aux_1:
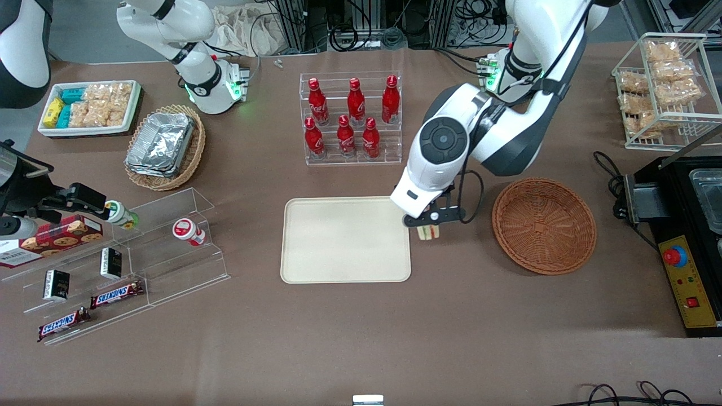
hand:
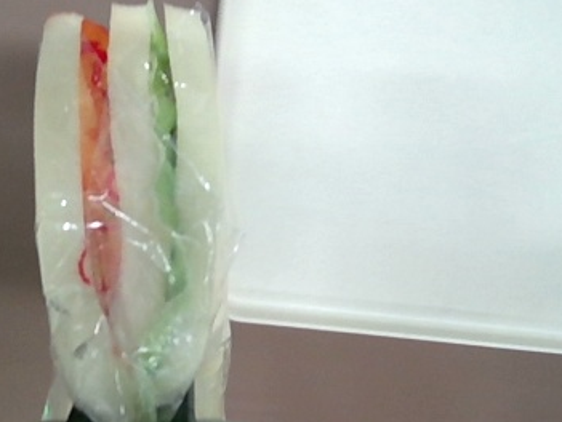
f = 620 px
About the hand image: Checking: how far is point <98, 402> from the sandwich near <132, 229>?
35 mm
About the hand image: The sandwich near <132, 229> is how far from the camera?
127 mm
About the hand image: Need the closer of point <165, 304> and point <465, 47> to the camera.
Point <165, 304>
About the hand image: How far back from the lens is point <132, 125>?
133 mm
